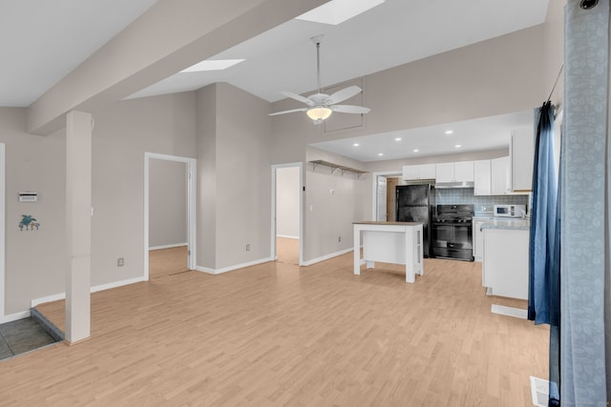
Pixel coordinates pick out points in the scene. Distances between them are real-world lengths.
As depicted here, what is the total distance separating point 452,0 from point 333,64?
5.83ft

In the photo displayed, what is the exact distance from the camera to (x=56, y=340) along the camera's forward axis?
2.74 m

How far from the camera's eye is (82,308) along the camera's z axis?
8.57ft

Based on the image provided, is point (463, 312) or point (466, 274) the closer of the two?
point (463, 312)

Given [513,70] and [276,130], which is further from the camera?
[276,130]

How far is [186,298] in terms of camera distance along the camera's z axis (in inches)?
147

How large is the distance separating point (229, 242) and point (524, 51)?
17.2 feet

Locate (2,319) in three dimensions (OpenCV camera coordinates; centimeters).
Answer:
(-341, 131, 322)

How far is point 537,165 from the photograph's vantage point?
2645mm

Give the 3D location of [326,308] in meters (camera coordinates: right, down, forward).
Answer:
(0.25, 1.24, 3.37)

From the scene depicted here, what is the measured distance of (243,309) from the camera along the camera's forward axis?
335 centimetres

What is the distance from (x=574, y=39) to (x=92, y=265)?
17.0 feet

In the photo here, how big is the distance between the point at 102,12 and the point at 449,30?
381 centimetres

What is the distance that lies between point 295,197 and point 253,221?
4576 mm

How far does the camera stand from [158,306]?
3.47 m

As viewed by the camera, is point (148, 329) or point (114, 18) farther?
point (148, 329)

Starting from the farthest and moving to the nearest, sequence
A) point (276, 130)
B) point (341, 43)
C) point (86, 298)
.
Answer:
point (276, 130) > point (341, 43) > point (86, 298)

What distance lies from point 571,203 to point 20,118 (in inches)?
198

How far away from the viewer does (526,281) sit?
3395 mm

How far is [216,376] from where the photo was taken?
2061 mm

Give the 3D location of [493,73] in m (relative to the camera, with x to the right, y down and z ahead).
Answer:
(2.56, -1.77, 3.91)

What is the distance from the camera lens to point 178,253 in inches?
281

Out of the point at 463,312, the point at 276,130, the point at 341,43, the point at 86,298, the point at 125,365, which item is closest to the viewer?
the point at 125,365
